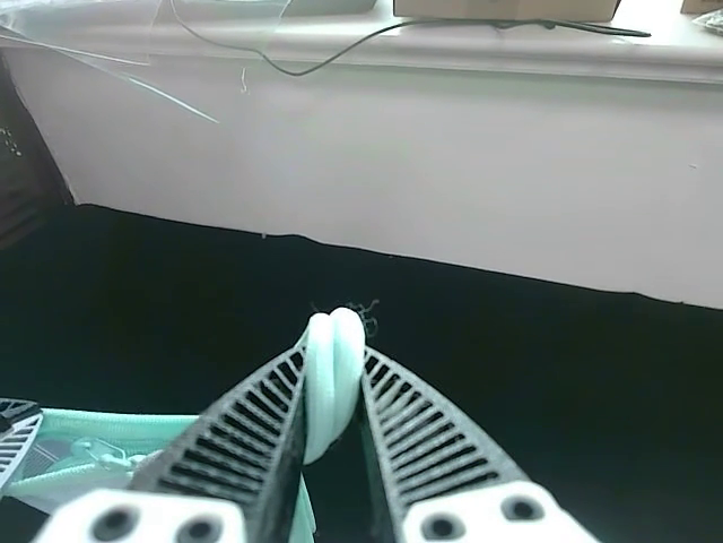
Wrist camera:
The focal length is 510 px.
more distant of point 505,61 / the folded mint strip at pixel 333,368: Point 505,61
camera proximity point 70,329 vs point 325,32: Point 325,32
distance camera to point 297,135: 566 millimetres
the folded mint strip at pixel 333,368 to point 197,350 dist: 493 millimetres
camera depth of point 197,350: 578 millimetres
